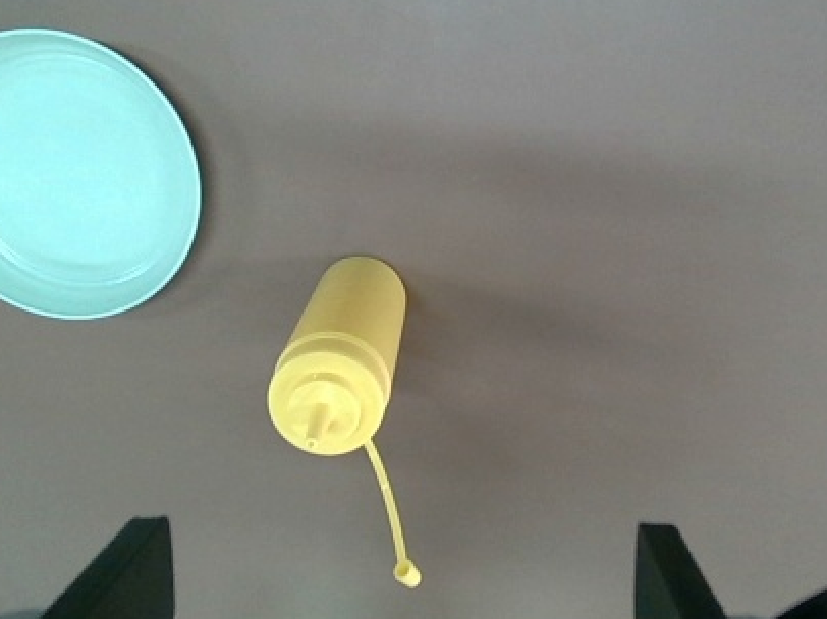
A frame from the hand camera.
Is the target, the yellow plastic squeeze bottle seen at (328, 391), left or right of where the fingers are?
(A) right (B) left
(B) left
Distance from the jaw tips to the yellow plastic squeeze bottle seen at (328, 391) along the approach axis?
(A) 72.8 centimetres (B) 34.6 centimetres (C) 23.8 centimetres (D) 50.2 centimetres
(C) 23.8 centimetres
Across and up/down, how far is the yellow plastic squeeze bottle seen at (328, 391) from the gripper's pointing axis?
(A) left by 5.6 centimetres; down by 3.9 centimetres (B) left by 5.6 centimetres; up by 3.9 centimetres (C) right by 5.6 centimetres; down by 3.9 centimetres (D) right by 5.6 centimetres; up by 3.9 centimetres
(A) left by 5.6 centimetres; down by 3.9 centimetres
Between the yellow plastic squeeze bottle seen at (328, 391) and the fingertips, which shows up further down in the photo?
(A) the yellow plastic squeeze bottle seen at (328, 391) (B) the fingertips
(B) the fingertips
